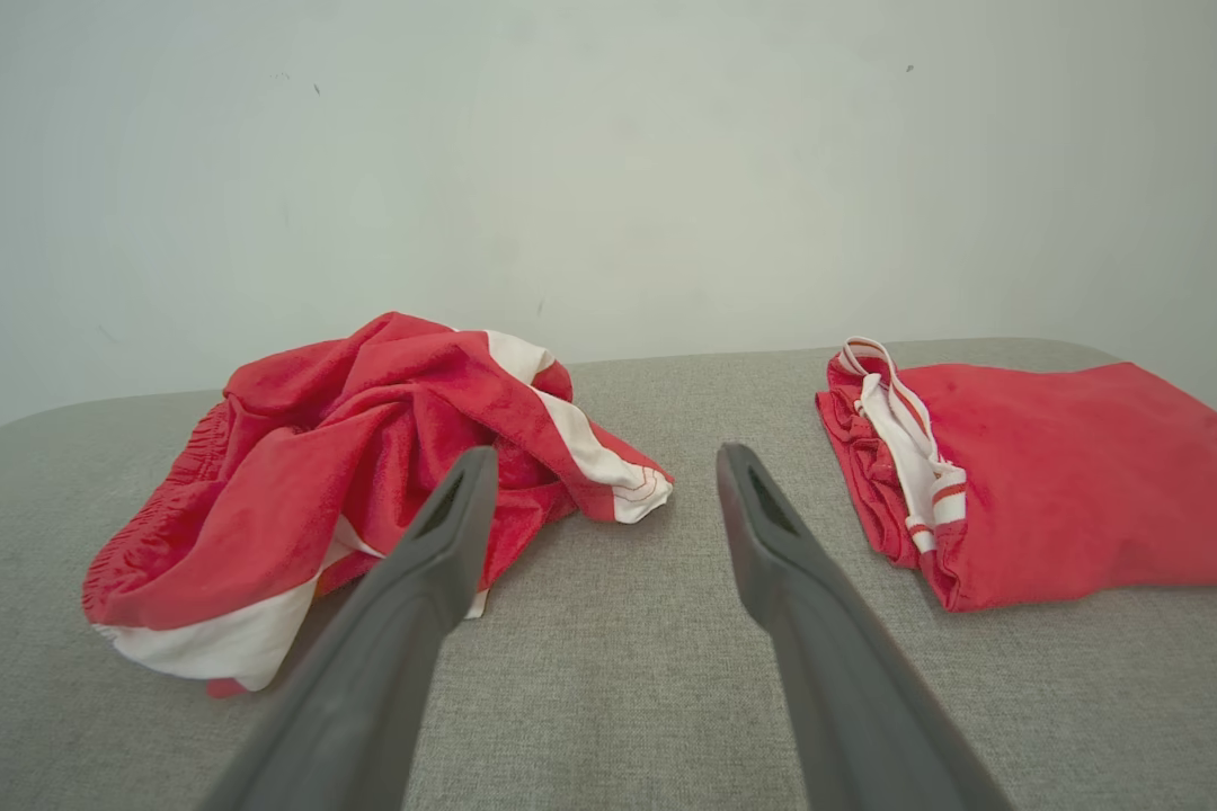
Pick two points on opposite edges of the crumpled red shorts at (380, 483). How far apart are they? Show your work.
Physical size ≈ 21.0 cm
Endpoints: (82, 591), (583, 411)
Size in the image = √((583 − 82)² + (591 − 411)²) = 532 px
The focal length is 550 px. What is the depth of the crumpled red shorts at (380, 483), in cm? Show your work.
Depth = focal length × physical size ÷ size in the image = 550 × 21.0 ÷ 532 = 21.7 cm
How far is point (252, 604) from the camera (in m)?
0.191
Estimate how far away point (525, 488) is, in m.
0.251
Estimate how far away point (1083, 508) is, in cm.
21.8
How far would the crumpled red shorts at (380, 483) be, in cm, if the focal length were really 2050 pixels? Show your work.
Depth = focal length × physical size ÷ size in the image = 2050 × 21.0 ÷ 532 = 80.9 cm
